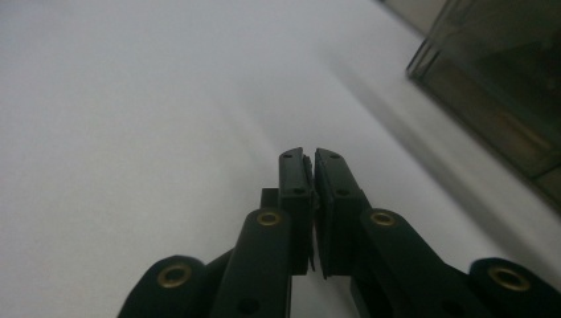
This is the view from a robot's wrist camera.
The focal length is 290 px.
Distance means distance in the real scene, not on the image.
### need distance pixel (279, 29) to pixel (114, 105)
10.8 centimetres

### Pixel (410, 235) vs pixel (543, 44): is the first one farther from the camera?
No

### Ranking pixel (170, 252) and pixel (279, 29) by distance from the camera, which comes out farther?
Pixel (279, 29)

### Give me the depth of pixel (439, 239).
12.1 centimetres

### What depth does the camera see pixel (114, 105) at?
14.6 centimetres

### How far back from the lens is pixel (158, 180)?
12.7 centimetres

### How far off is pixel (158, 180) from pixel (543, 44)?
16.4 centimetres

